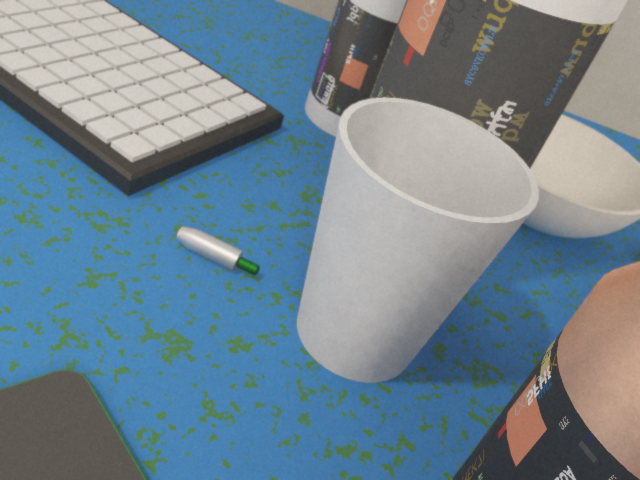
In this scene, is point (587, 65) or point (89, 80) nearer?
point (587, 65)

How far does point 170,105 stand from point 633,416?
0.319m

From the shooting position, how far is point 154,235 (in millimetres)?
342

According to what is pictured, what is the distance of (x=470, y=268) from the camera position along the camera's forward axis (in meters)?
0.260

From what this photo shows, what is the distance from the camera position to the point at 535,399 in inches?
7.51

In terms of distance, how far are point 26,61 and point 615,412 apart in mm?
361

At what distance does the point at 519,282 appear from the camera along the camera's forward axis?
1.318ft

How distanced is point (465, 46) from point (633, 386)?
0.171 meters

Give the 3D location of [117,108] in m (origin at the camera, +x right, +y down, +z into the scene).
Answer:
(-0.112, -0.073, 0.387)

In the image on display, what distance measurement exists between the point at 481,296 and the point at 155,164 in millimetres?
188

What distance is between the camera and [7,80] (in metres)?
0.382

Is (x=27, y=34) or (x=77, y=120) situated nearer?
(x=77, y=120)

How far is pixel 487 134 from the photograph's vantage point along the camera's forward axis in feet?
0.964

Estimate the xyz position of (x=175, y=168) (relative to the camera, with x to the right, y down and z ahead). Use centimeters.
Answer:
(-7.8, -3.9, 37.7)

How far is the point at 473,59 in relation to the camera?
0.287 m

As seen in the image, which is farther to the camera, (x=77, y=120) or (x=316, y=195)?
(x=316, y=195)

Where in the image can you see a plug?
(215, 250)

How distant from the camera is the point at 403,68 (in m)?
0.312
